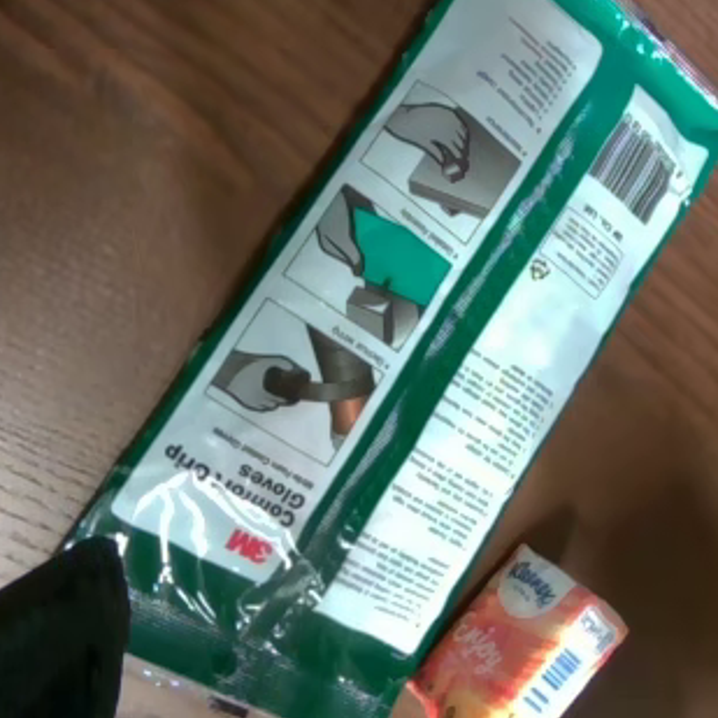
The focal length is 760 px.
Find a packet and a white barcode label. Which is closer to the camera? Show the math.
Packet: at (324, 465), depth ≈ 26.7 cm
White barcode label: at (633, 168), depth ≈ 30.7 cm
Depths: 26.7 < 30.7
Closer: packet
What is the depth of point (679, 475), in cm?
34.6
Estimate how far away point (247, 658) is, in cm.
26.8
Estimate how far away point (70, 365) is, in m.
0.247
